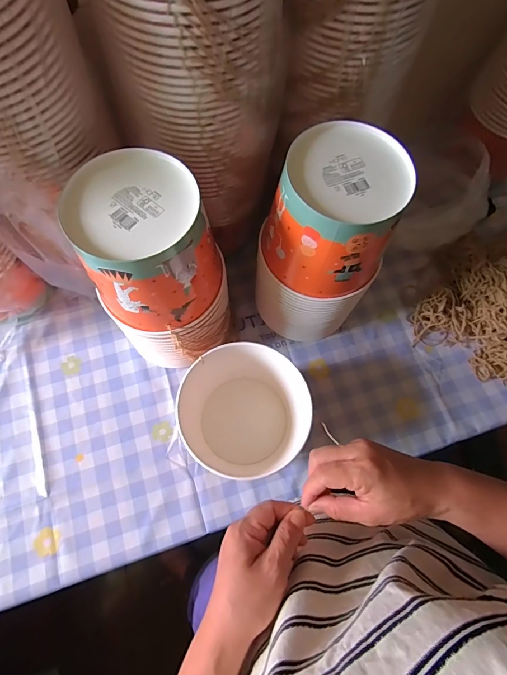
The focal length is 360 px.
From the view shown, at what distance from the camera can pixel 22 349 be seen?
602mm

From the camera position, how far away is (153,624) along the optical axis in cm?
112.0

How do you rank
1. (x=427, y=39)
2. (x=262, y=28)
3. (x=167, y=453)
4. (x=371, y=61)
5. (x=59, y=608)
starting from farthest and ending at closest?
(x=59, y=608) → (x=427, y=39) → (x=167, y=453) → (x=371, y=61) → (x=262, y=28)

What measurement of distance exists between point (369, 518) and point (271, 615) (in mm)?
111

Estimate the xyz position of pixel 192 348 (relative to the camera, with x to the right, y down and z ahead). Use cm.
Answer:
(-8.4, 1.5, 50.0)

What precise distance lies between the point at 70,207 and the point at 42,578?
48.7 cm

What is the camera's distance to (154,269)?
339mm

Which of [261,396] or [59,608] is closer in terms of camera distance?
[261,396]

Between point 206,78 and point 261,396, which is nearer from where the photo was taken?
point 206,78

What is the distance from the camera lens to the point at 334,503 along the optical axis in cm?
33.1

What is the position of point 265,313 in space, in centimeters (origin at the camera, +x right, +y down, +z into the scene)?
(2.0, -4.1, 60.5)

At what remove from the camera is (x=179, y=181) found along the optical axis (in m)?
0.36

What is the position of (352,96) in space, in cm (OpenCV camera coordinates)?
(10.7, -26.0, 39.3)

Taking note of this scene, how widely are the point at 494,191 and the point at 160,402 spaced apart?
759 millimetres

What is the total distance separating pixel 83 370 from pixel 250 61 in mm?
488

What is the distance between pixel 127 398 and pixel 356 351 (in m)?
0.38

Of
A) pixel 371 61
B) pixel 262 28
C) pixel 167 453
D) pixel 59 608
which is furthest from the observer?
pixel 59 608

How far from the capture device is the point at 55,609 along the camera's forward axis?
45.77 inches

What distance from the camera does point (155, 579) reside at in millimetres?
1170

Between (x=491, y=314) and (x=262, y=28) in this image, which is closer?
(x=262, y=28)

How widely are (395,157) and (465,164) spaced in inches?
14.71

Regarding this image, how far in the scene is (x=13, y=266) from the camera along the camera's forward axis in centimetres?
51.6

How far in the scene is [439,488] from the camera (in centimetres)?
31.9
